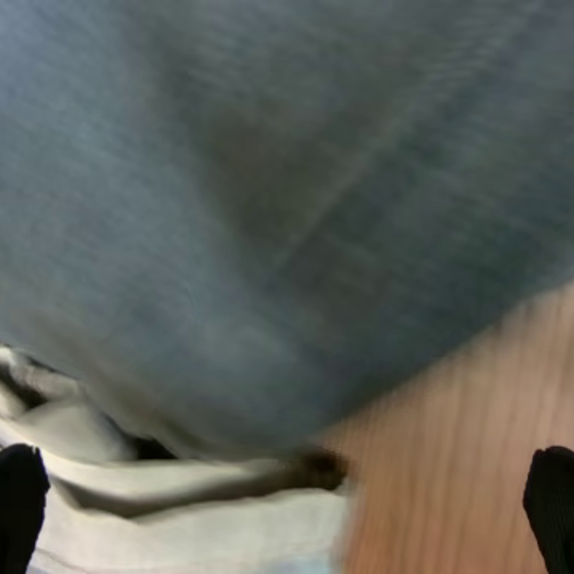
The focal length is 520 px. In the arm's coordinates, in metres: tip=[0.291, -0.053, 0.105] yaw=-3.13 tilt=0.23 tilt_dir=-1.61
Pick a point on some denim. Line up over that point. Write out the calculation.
Denim: at (231, 196)
Spot straight below the gripper: (283, 314)
Offset right in the image ~ -0.020 m
Offset up in the image ~ 0.046 m
Image right, in the arm's axes = (cos(yaw), sin(yaw)) = (cos(-3.13), sin(-3.13)) = (-1.000, -0.012)
Image up, in the arm's axes = (-sin(yaw), cos(yaw)) = (0.012, -1.000)
Move = offset right * image right + offset up * image up = -0.020 * (-1.000, -0.012) + 0.046 * (0.012, -1.000) = (0.021, -0.046) m
Target = tip + move = (0.291, -0.053) + (0.021, -0.046) = (0.312, -0.099) m
Distance to move = sqrt(0.021**2 + (-0.046)**2) = 0.051 m
Lined up already (within 0.02 m)? 0.051 >= 0.02, so no
